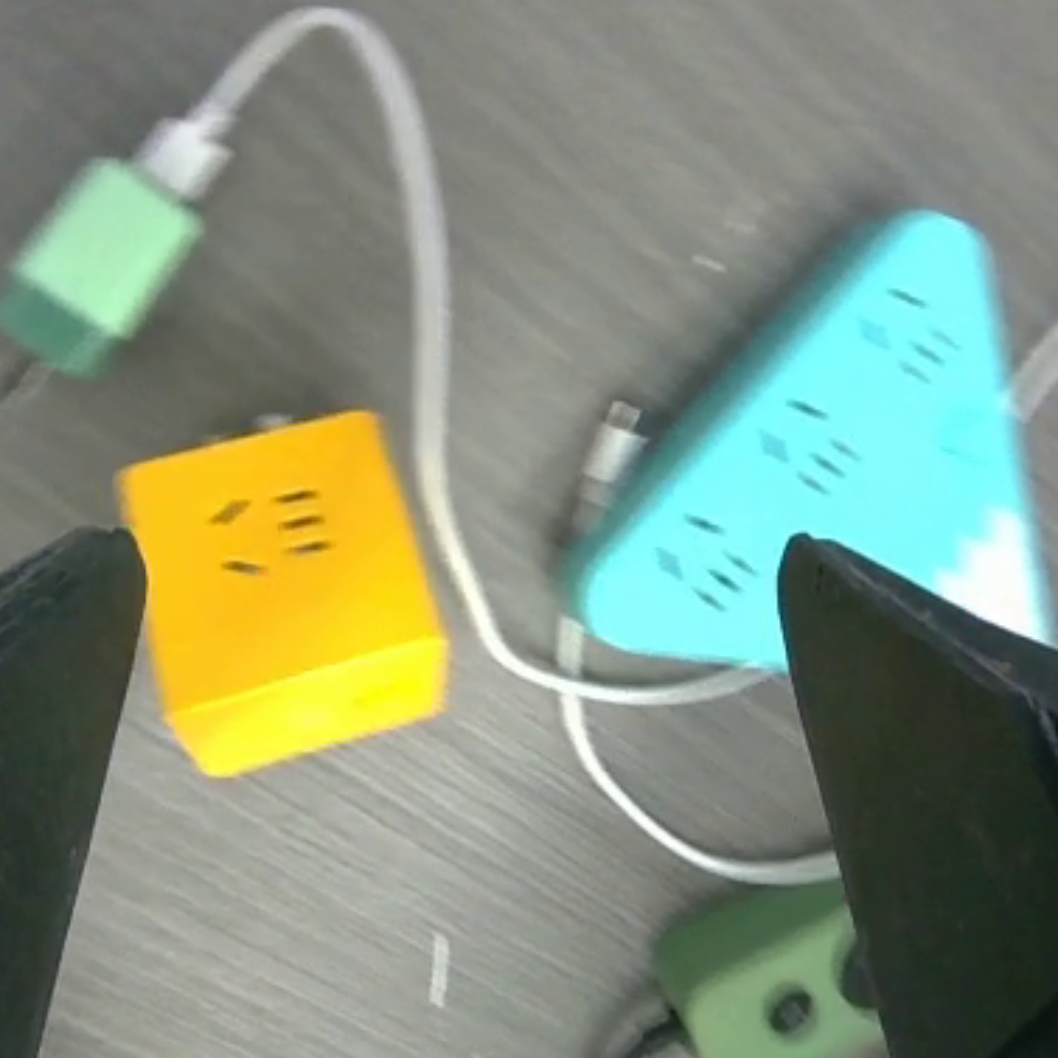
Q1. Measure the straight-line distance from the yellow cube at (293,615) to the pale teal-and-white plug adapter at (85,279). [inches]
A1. 3.4 inches.

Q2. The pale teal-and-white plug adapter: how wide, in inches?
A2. 1.1 inches.

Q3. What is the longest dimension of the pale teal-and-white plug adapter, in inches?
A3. 3.3 inches.

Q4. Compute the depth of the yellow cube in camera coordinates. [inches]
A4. 9.0 inches.

